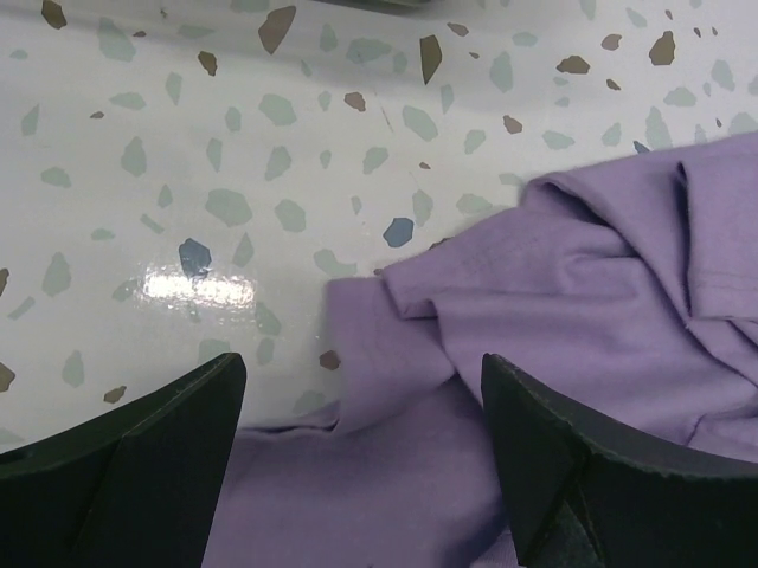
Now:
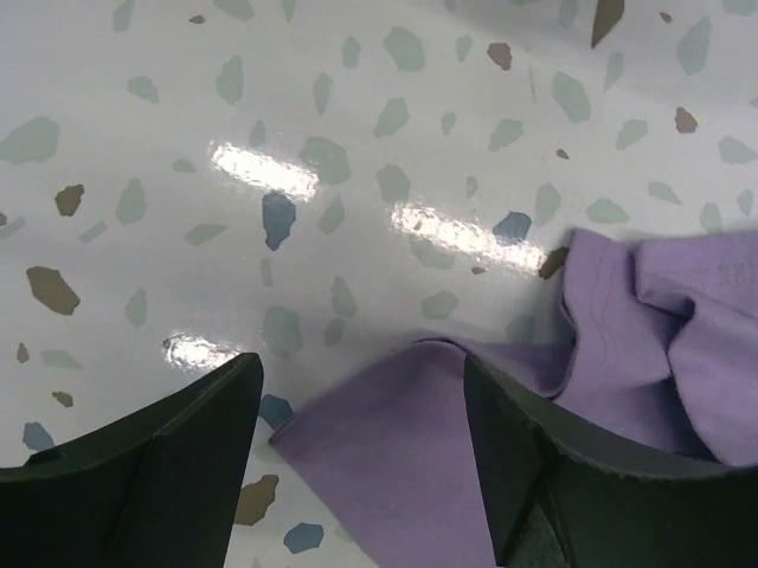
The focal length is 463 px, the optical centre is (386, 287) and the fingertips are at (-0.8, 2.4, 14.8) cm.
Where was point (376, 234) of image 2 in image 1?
[284, 259]
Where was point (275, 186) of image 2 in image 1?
[188, 236]
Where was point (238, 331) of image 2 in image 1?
[176, 369]
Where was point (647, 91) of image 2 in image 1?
[476, 108]
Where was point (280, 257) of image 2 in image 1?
[203, 295]
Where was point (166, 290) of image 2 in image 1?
[100, 346]
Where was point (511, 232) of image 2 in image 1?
[398, 234]
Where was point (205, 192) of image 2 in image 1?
[125, 252]
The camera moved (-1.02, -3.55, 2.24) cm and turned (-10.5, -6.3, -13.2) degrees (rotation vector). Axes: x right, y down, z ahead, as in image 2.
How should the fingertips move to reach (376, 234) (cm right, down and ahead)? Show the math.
Same point in image 1: (284, 259)
Lens distortion: small
Corrected for the turn = (284, 259) rotated by (10.5, 6.3, 13.2) degrees = (353, 156)
Shift in y = 156 - 234 = -78 px
Pixels from centre = 156 - 287 = -131 px
Depth = (focal length * move down - pixels from centre * move ahead) / shift = (463 * (-3.55) - (-131) * 2.24) / (-78) = (-1643.65 - (-293.44)) / (-78) = -1350.21 / (-78) = 17.3 cm
Right of the camera = (x - centre x) * depth / focal length = (376 - 386) * 17.3 / 463 = -0.4 cm
Down from the camera = (y - centre y) * depth / focal length = (234 - 287) * 17.3 / 463 = -2.0 cm
Offset = (right, down, depth) - fingertips = (-0.4, -2.0, 17.3) - (-0.8, 2.4, 14.8) = (0.4, -4.4, 2.5) cm
Between the fingers? no
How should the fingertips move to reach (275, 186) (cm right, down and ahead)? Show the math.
Same point in image 1: (188, 236)
Lens distortion: small
Corrected for the turn = (188, 236) rotated by (10.5, 6.3, 13.2) degrees = (264, 113)
Shift in y = 113 - 186 = -73 px
Pixels from centre = 113 - 287 = -174 px
Depth = (focal length * move down - pixels from centre * move ahead) / shift = (463 * (-3.55) - (-174) * 2.24) / (-73) = (-1643.65 - (-389.76)) / (-73) = -1253.89 / (-73) = 17.2 cm
Right of the camera = (x - centre x) * depth / focal length = (275 - 386) * 17.2 / 463 = -4.1 cm
Down from the camera = (y - centre y) * depth / focal length = (186 - 287) * 17.2 / 463 = -3.8 cm
Offset = (right, down, depth) - fingertips = (-4.1, -3.8, 17.2) - (-0.8, 2.4, 14.8) = (-3.3, -6.2, 2.4) cm
Between the fingers? no
